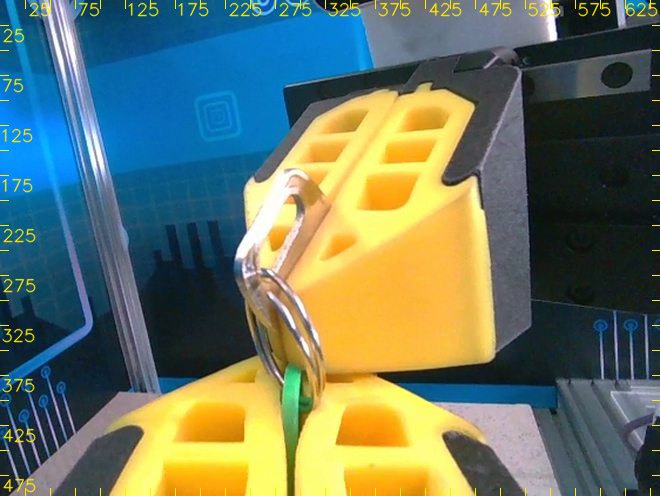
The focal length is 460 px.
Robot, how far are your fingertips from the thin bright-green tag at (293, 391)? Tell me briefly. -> The distance from the fingertips to the thin bright-green tag at (293, 391) is 23mm.
